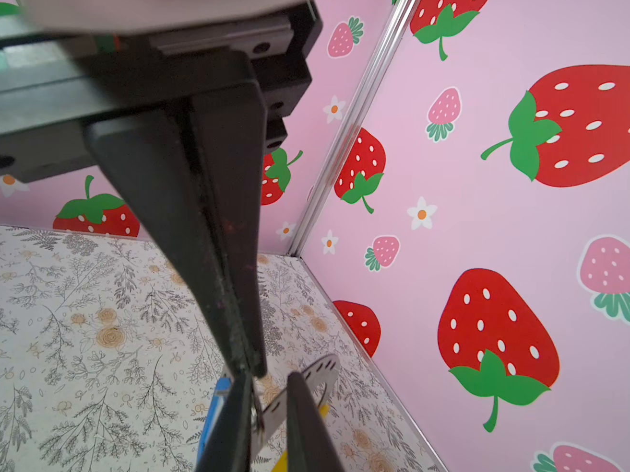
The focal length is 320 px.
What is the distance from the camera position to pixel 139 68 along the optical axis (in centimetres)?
7.0

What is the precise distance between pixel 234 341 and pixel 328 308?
70.1 cm

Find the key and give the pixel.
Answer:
[314, 375]

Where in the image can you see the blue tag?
(217, 410)

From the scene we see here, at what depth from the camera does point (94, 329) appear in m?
0.447

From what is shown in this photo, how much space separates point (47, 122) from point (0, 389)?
449 millimetres

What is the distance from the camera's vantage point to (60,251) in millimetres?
529

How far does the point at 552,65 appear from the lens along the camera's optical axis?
0.536 metres

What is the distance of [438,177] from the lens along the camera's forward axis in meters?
0.660

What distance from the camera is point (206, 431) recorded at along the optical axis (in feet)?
1.021

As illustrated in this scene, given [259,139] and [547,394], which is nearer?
[259,139]

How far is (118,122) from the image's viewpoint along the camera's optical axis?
0.067 metres

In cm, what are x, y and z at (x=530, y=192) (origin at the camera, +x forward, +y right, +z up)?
(54.4, 32.3, 6.6)

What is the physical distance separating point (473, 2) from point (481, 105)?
0.657 feet

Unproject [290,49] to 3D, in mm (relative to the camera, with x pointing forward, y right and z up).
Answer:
(105, -9, 59)

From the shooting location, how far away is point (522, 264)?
1.788 feet

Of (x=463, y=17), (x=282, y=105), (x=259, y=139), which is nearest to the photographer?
(x=259, y=139)

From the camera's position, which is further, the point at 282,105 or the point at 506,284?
the point at 506,284

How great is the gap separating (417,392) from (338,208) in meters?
0.415
